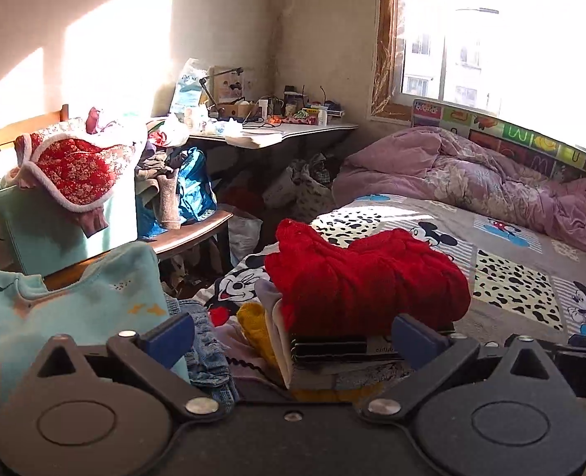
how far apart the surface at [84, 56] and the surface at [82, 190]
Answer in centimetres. ~76.5 centimeters
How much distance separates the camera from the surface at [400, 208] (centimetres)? ~109.8 centimeters
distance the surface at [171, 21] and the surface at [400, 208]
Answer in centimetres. ~140.3 centimeters
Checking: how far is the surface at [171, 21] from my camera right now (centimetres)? ~116.6 centimeters
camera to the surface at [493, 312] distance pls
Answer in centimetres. ~57.8 centimeters
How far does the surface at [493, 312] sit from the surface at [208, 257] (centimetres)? ~123.8 centimeters
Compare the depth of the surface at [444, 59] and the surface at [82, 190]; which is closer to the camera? The surface at [82, 190]
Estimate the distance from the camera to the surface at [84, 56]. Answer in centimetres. ~88.8 centimeters
